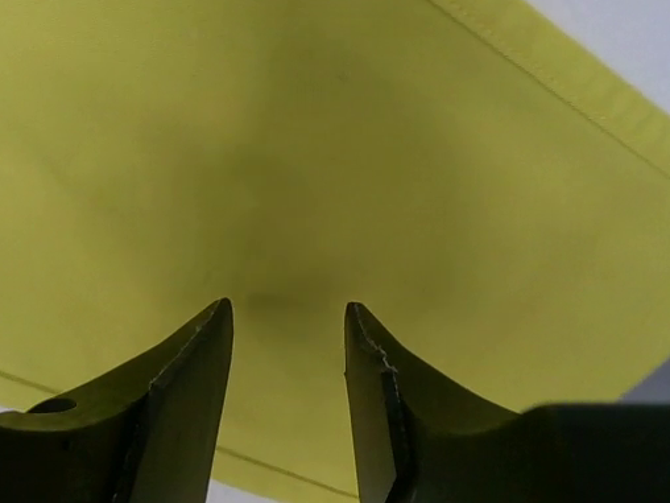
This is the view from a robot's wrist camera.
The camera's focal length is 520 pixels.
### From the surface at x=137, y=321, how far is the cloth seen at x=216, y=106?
7.5 cm

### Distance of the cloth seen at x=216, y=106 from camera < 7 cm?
no

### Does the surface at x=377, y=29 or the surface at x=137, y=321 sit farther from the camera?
the surface at x=137, y=321

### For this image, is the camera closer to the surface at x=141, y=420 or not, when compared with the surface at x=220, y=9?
yes

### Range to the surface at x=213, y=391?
12.0 cm

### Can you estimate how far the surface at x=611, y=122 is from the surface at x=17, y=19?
15.6 cm

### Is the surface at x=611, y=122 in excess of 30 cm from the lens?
no

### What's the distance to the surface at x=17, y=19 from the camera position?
12.0 cm

